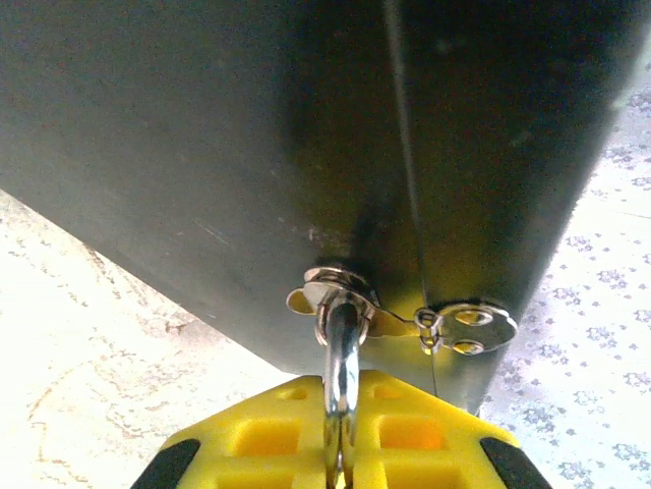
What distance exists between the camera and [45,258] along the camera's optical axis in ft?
0.37

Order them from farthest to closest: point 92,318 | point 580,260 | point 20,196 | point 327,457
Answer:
point 580,260 > point 92,318 > point 20,196 > point 327,457

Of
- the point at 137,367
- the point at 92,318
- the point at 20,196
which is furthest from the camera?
the point at 137,367

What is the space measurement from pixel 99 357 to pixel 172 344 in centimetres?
3.3

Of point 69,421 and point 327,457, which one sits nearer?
point 327,457

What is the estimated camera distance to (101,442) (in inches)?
5.75

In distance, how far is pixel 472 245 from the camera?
6.2cm

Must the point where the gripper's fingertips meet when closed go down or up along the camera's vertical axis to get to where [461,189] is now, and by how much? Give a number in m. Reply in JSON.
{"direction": "up", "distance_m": 0.042}

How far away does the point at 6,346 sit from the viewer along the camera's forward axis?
4.27 inches

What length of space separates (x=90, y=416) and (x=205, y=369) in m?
0.06

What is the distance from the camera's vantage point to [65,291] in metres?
0.12

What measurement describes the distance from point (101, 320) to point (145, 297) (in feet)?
0.06

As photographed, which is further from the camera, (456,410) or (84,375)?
(84,375)

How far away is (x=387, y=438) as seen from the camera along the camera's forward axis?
0.234 feet

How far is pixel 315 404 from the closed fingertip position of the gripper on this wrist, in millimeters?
21

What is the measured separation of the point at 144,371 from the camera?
6.15 inches

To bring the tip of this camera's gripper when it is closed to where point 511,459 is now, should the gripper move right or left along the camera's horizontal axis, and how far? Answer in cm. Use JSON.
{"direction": "right", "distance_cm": 2.4}

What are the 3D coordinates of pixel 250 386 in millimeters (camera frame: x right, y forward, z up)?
(-47, 233, -83)

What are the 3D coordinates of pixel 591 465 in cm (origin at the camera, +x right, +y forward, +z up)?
(40.5, 61.2, -34.1)

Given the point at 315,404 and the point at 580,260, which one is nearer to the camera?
the point at 315,404

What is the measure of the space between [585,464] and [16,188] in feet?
2.58

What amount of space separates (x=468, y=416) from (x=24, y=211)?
116 mm

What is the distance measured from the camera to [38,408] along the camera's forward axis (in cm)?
12.1

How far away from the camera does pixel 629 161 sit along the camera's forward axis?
67.5 cm

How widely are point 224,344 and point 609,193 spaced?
32.07 inches

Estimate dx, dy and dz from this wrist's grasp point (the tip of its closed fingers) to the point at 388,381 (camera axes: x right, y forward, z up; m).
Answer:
(0.011, -0.010, 0.007)

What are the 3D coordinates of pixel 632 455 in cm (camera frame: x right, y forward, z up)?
(46.2, 60.6, -32.2)
